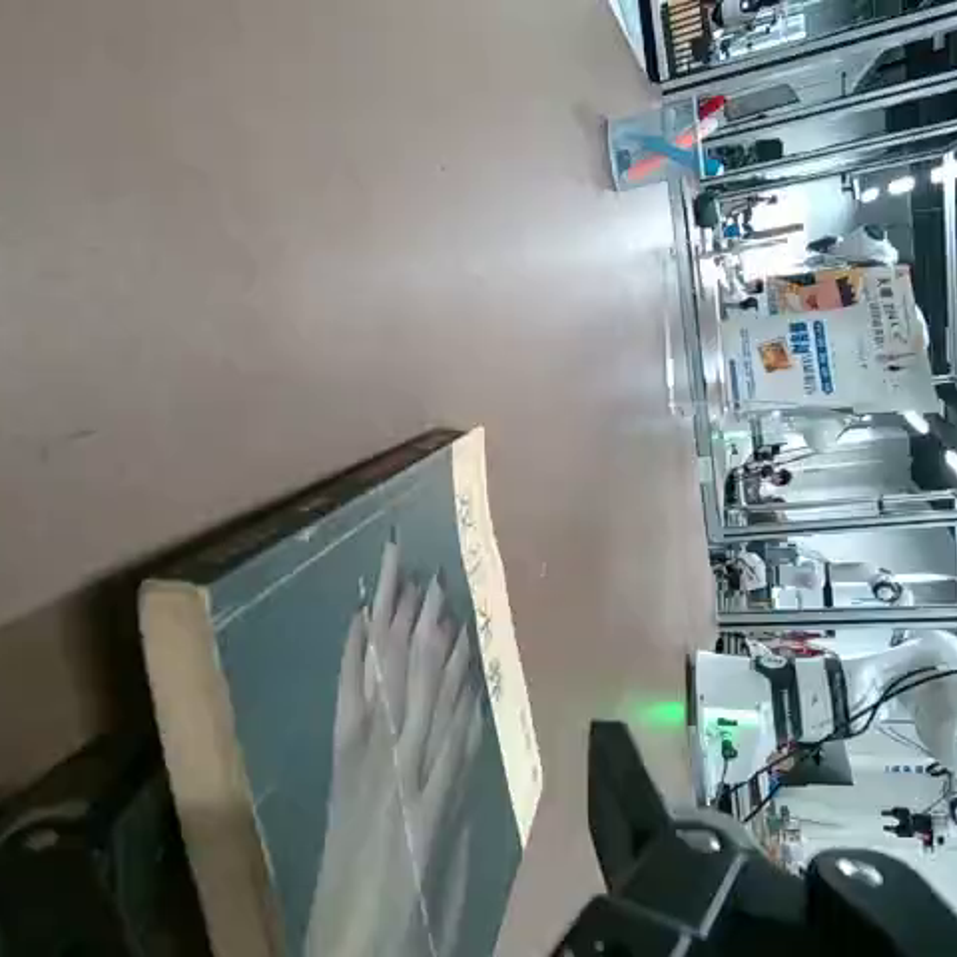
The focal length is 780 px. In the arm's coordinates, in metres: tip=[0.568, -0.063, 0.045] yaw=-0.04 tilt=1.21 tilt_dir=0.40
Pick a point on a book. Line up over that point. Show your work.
Book: pixel (337, 678)
Going straight down, the gripper lands at: (339, 739)
Gap right in the picture ≈ 0.000 m
Gap up in the picture ≈ 0.012 m
Picture right, in the arm's axes = (cos(yaw), sin(yaw)) = (cos(-0.04), sin(-0.04)) = (0.999, -0.040)
Picture up, in the arm's axes = (-sin(yaw), cos(yaw)) = (0.040, 0.999)
Move = gap right × picture right + gap up × picture up = 0.000 × (0.999, -0.040) + 0.012 × (0.040, 0.999) = (0.000, 0.012) m
New position = tip + move = (0.568, -0.063) + (0.000, 0.012) = (0.568, -0.051) m
Length of the move = √(0.000² + 0.012²) = 0.012 m
Lined up to begin with (within 0.02 m)? 0.012 < 0.02, so yes
